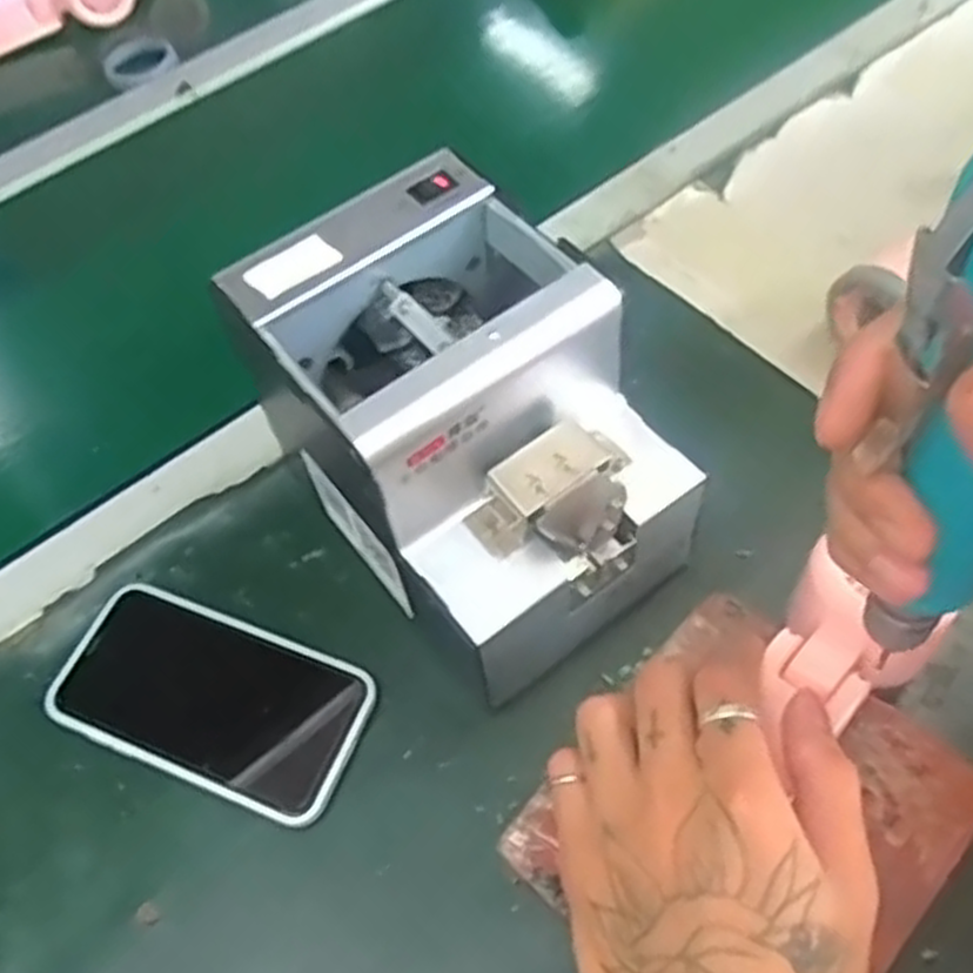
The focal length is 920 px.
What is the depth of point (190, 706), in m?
0.428
